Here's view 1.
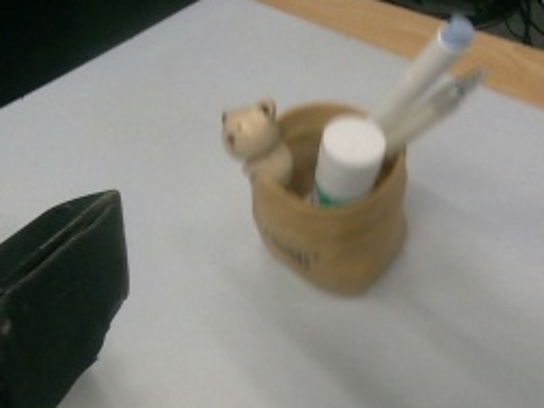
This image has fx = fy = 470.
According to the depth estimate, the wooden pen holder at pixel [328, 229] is 20.9 cm from the camera.
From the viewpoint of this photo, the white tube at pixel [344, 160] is 18.0 cm away.
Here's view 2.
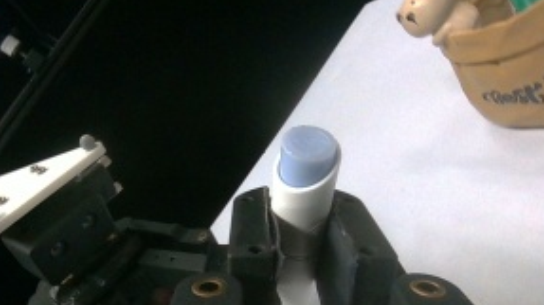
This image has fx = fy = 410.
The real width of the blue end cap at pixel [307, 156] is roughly 1.2 cm.
